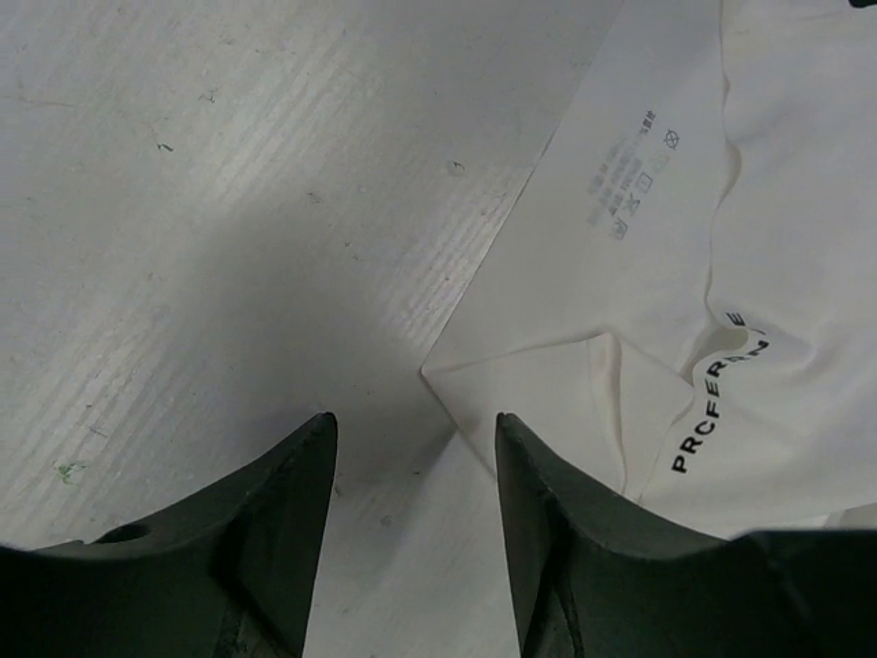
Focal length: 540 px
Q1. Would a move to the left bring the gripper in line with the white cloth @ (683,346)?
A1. No

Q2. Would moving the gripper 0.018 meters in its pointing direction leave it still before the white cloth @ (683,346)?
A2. Yes

